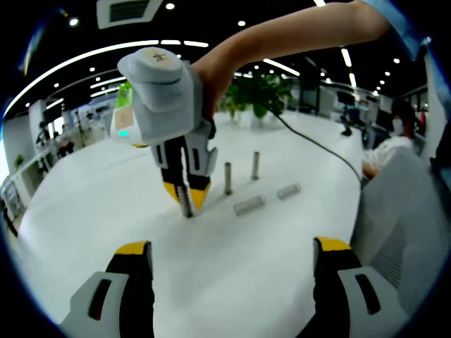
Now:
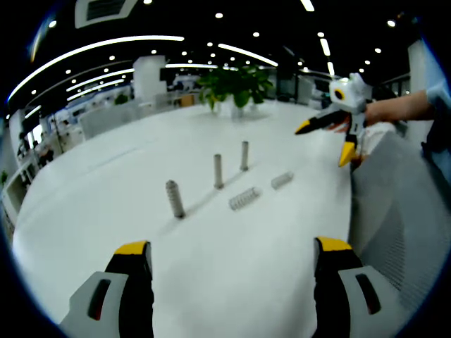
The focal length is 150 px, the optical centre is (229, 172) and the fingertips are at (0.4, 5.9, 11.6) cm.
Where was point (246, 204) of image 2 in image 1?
[250, 211]
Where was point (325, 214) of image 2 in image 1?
[330, 227]
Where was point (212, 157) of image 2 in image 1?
[223, 164]
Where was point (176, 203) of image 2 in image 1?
[185, 205]
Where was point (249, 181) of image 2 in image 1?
[256, 189]
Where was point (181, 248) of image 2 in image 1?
[184, 245]
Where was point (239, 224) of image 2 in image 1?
[243, 230]
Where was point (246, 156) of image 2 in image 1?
[257, 166]
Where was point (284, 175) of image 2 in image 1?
[292, 186]
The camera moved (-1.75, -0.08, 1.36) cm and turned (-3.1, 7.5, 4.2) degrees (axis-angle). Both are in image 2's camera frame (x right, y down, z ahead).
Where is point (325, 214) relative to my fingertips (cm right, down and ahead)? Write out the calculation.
Match in image 1: (330, 227)
Lens distortion: too large to triangulate
Depth by eye ≈ 18.9 cm
Right of the camera ≈ 14.7 cm
Down from the camera ≈ 6.4 cm
Offset = (right, down, depth) - fingertips = (14.7, 6.4, 18.9) - (0.4, 5.9, 11.6) = (14.3, 0.5, 7.3) cm
Between the fingers? no
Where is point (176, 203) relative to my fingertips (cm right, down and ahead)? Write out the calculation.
Match in image 1: (185, 205)
Lens distortion: small
Without the rotation = (185, 205) rotated by (3.1, -7.5, -4.2) degrees = (166, 202)
Shift in x = 166 - 176 = -10 px
Pixels from centre = 166 - 229 = -63 px
Depth = (focal length × move right - pixels from centre × move ahead) / shift = (150 × (-1.75) - (-63) × 1.36) / (-10) = (-262.5 - (-85.68)) / (-10) = -176.82 / (-10) = 17.7 cm
Right of the camera ≈ -6.7 cm
Down from the camera ≈ 3.9 cm
Offset = (right, down, depth) - fingertips = (-6.7, 3.9, 17.7) - (0.4, 5.9, 11.6) = (-7.1, -2.0, 6.1) cm
Between the fingers? no
